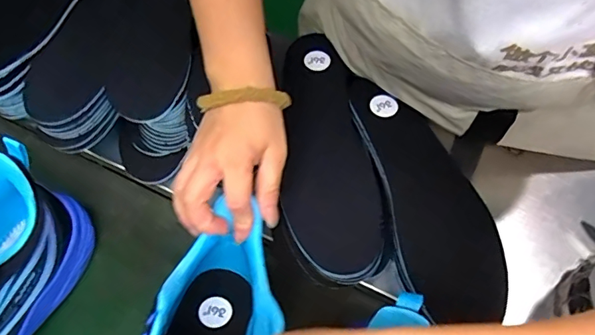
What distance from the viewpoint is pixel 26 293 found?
0.380 meters

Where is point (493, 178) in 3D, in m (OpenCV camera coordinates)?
(0.202, 0.011, 0.493)

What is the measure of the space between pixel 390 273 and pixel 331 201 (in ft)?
0.283

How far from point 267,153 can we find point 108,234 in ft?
0.691

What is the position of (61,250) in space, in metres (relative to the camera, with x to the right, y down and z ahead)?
(-0.204, 0.071, 0.411)

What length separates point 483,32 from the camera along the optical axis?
0.238m

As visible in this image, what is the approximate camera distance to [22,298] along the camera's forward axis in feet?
1.243

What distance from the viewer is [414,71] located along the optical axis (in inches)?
12.40

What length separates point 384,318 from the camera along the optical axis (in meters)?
0.315

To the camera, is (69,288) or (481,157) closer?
(69,288)

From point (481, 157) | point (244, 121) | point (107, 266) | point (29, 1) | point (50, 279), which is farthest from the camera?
point (29, 1)

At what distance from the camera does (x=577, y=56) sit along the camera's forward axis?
0.779 feet

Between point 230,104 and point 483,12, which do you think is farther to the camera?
point 230,104

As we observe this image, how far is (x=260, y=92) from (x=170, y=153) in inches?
6.43

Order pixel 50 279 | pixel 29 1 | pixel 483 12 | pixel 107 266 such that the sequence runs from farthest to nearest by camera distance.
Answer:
pixel 29 1, pixel 107 266, pixel 50 279, pixel 483 12

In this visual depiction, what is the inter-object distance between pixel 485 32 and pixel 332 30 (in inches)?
10.28

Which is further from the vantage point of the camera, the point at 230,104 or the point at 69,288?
the point at 69,288

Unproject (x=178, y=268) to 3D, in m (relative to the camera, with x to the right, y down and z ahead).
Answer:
(-0.086, 0.073, 0.346)

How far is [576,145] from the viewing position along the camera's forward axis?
460 mm

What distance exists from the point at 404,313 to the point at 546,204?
30.7 cm

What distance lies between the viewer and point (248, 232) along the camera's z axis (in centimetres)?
36.5

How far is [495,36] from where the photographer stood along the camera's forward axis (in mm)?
237

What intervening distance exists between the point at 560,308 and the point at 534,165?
14.6 cm
